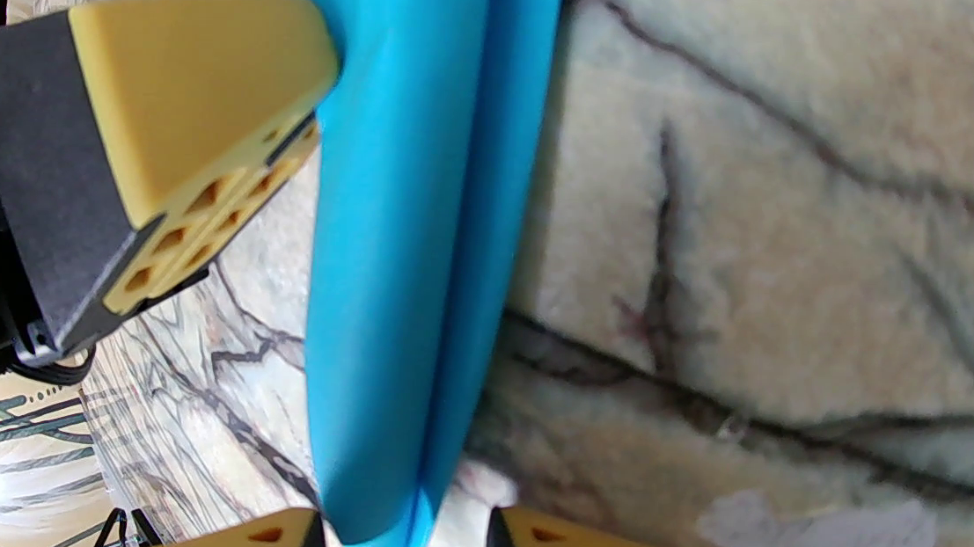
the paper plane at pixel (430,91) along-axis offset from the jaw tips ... 0.009 meters
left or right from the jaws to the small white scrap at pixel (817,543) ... Right
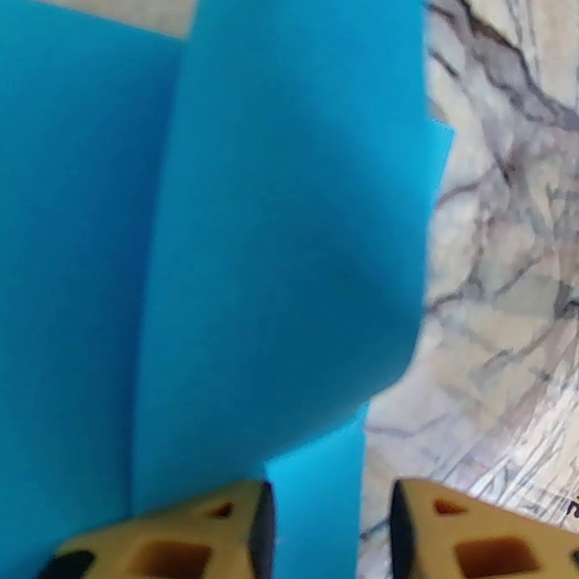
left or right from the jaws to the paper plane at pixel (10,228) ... Left
